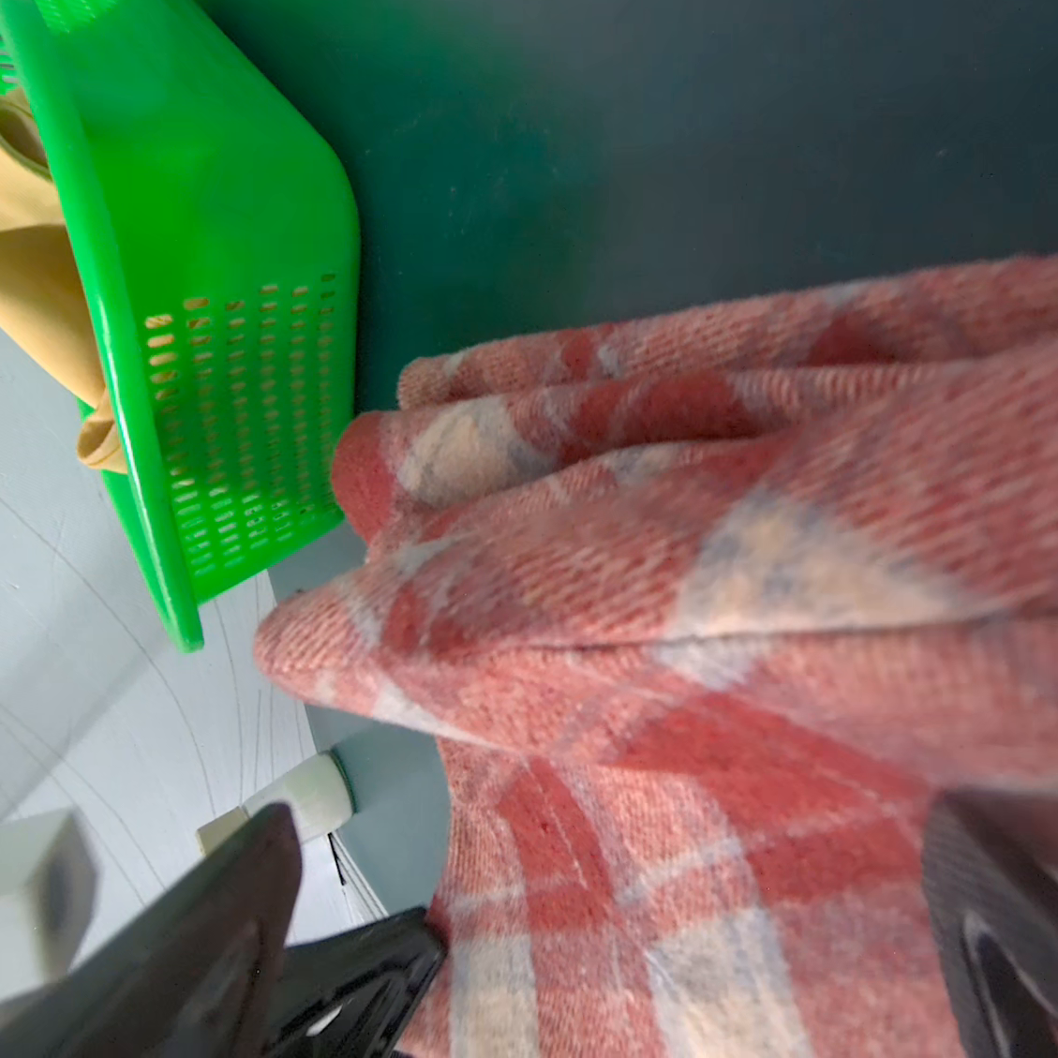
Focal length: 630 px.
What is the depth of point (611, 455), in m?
0.13
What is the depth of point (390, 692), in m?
0.13
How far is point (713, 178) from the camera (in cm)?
13.7
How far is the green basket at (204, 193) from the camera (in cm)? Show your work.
Real size: about 10.1 cm
Opposite edges: (83, 284), (352, 194)
Apparent size = sqrt((352 - 83)^2 + (284 - 194)^2) = 284 px
Depth = focal length * real size / apparent size = 630 * 10.1 / 284 = 22.4 cm
